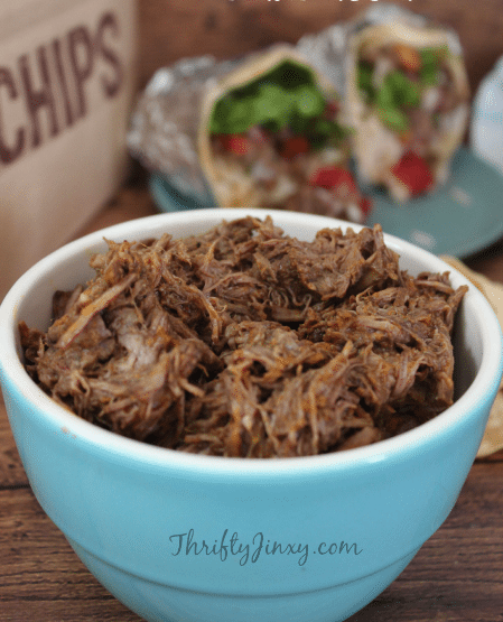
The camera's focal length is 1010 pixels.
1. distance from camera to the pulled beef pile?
0.289 m
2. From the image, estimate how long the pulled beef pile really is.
0.124 m
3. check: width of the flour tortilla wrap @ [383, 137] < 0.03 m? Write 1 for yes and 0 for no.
0
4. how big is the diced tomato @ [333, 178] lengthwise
0.020 m
